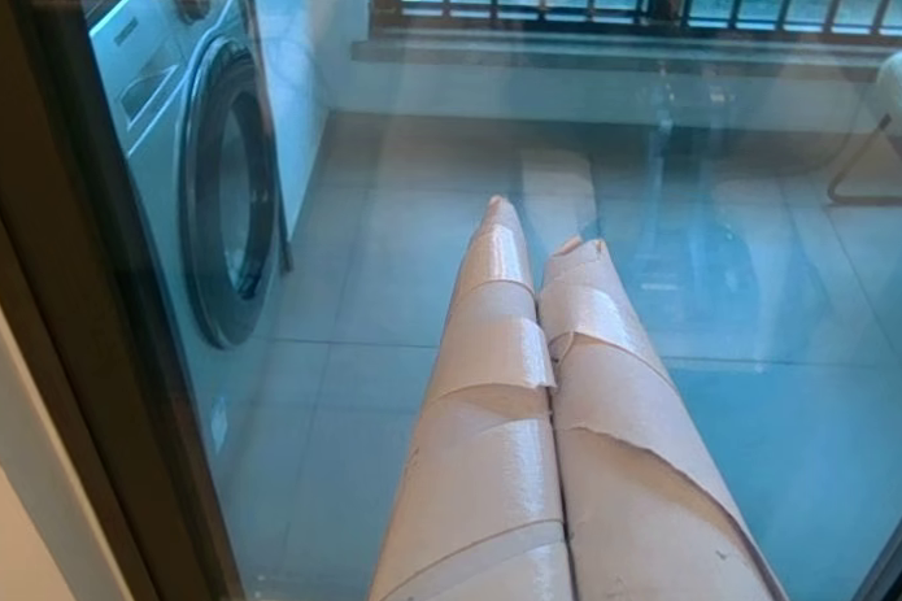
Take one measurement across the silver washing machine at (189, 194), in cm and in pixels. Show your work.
Real size ~ 11.9 cm
Edge pixels: (140, 206), (277, 175)
Size in the image = sqrt((277 - 140)**2 + (206 - 175)**2) = 140 px
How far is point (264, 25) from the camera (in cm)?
58.7
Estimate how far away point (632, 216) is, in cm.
67.7
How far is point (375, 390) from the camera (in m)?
0.85
